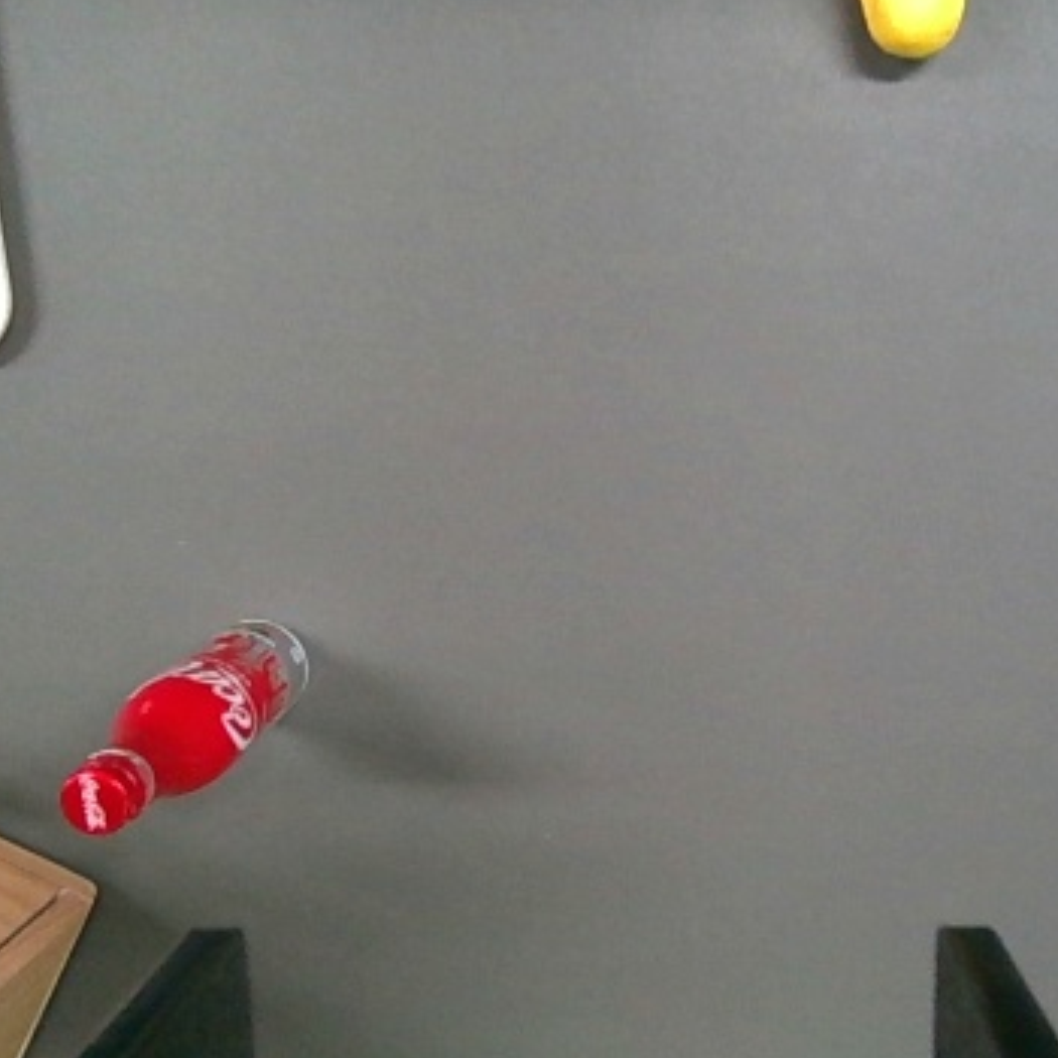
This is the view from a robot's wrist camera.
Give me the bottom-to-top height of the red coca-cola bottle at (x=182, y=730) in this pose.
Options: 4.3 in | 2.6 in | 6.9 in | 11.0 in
6.9 in
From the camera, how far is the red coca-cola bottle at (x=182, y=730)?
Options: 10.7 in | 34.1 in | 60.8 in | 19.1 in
19.1 in
